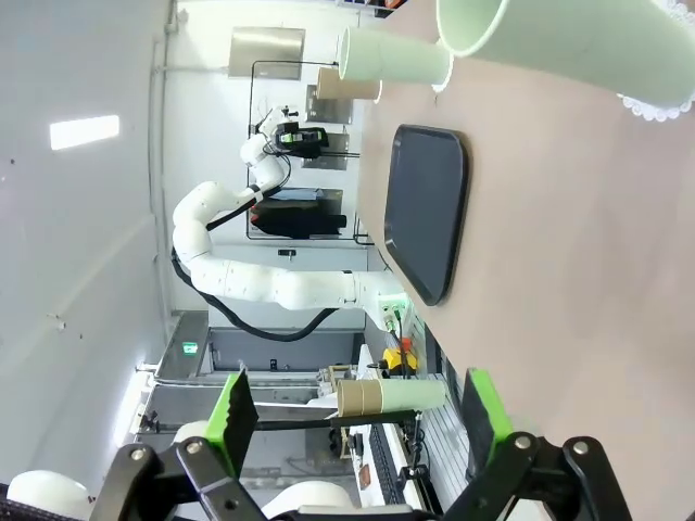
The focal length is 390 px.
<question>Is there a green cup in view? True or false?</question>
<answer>true</answer>
